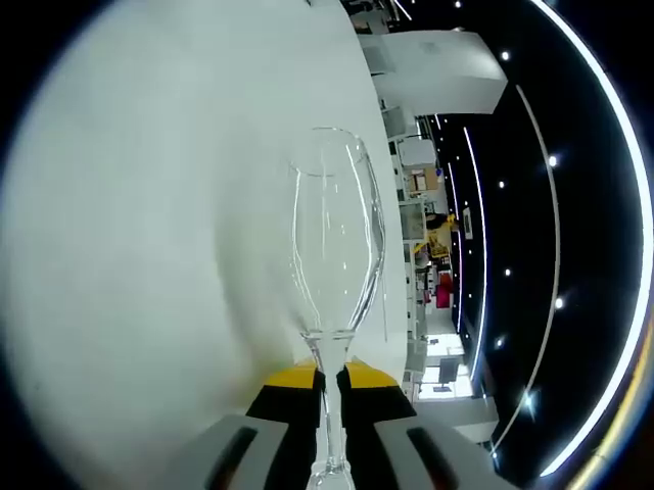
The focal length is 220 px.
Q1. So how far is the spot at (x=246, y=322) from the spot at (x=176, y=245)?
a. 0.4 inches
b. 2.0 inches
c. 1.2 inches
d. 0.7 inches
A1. b

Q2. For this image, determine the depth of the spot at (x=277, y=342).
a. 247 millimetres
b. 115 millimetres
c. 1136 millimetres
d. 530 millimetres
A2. b

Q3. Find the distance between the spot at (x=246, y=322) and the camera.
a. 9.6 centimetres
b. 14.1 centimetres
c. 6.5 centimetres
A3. a

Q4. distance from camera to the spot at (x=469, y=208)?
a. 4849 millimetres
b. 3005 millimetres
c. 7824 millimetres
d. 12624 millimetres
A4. a

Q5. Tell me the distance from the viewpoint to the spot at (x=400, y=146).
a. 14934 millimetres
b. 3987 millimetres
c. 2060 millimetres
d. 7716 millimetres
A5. c

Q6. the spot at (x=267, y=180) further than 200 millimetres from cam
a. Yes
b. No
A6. b

